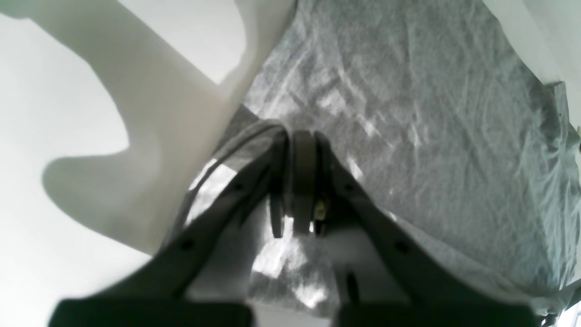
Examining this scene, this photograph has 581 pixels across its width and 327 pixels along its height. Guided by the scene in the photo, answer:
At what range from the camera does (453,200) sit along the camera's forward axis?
10.09 inches

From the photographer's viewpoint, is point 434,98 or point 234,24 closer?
point 234,24

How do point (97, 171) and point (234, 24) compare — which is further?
point (234, 24)

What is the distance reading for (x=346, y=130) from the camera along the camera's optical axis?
0.194 metres

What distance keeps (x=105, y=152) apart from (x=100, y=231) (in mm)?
39

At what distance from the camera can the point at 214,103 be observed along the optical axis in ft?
0.493

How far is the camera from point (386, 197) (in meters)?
0.207

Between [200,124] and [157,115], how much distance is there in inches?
0.89

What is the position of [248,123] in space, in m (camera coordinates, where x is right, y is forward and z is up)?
(-0.030, 0.159, 0.027)

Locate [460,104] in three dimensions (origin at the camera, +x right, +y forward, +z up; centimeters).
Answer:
(18.5, 27.6, 6.9)

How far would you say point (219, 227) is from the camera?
0.066 m

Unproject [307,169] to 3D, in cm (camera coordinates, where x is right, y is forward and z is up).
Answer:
(0.5, 9.4, -0.1)

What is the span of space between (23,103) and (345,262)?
0.517ft

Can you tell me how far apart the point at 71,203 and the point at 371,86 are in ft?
0.704

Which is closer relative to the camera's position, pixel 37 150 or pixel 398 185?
pixel 37 150

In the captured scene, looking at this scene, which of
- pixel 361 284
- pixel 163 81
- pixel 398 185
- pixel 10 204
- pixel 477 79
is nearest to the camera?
pixel 361 284

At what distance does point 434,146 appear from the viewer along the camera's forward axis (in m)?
0.245

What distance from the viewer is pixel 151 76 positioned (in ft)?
0.448

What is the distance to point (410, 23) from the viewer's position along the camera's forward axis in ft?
0.818

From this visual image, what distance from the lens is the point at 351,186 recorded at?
0.281ft

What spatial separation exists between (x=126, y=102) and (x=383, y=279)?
145mm

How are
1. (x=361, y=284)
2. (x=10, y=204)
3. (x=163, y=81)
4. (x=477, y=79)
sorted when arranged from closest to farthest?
(x=361, y=284) → (x=10, y=204) → (x=163, y=81) → (x=477, y=79)

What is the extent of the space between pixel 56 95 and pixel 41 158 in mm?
31
